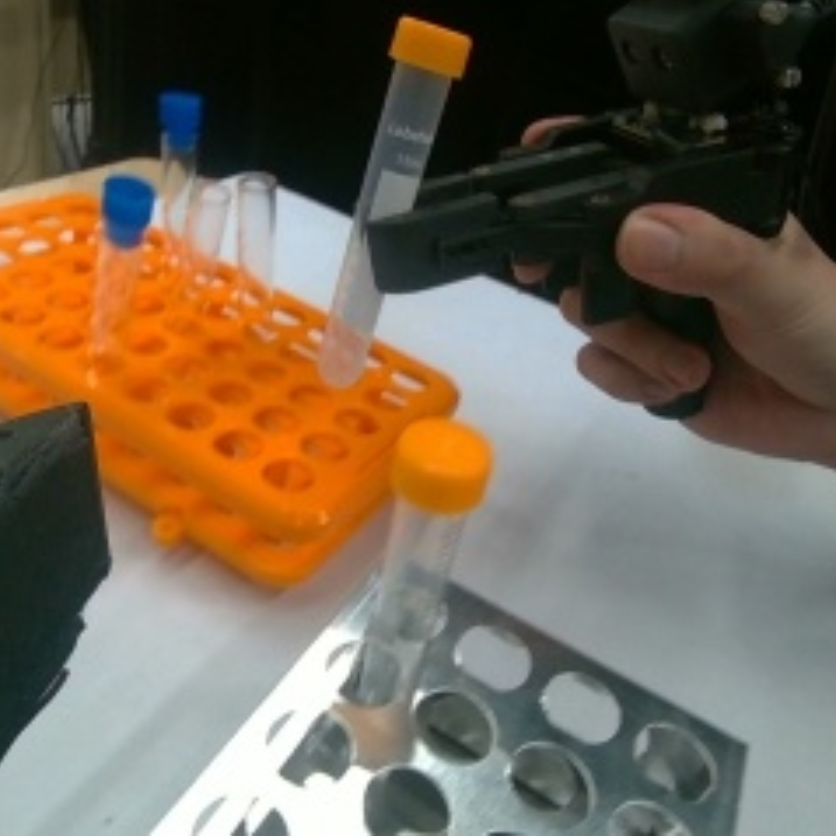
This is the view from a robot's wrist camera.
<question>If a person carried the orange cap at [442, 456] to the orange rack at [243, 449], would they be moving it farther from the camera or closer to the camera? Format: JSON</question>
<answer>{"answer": "farther"}</answer>
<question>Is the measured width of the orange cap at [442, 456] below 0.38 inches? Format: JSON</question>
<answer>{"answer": false}</answer>
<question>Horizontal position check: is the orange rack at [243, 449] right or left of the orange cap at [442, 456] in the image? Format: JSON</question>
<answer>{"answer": "left"}</answer>
